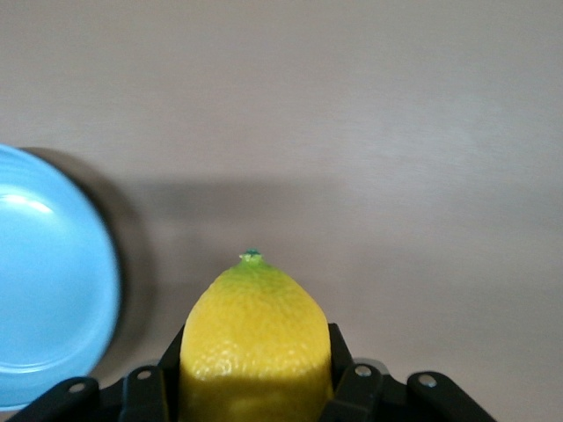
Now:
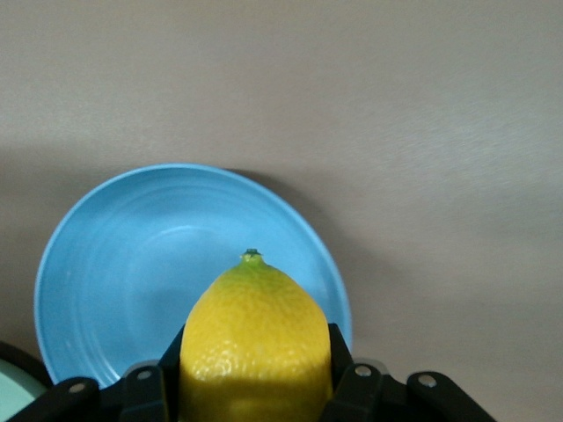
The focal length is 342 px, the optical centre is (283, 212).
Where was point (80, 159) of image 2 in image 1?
out of view
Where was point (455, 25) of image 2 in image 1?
[191, 25]
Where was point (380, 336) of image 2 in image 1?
[159, 285]
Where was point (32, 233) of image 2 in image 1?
out of view
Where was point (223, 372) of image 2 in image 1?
moved
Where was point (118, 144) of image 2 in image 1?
out of view
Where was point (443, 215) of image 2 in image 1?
[197, 181]
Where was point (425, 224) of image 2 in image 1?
[183, 189]
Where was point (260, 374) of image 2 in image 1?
moved
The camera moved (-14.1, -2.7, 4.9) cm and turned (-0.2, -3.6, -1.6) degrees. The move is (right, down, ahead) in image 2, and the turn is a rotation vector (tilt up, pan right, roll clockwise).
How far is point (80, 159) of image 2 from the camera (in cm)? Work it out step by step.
Same point in image 1: out of view, so can't triangulate
Estimated depth ≈ 22.7 cm
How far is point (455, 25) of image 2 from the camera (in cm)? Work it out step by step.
Same point in image 1: (191, 25)
Lens distortion: small
Without the rotation = (191, 25) rotated by (0.2, 3.6, 1.6) degrees = (219, 24)
Shift in x = 219 - 455 = -236 px
Pixels from centre = 219 - 283 = -64 px
Depth = (focal length × move right - pixels from centre × move ahead) / shift = (342 × (-14.1) - (-64) × 4.9) / (-236) = (-4822.2 - (-313.6)) / (-236) = -4508.6 / (-236) = 19.1 cm
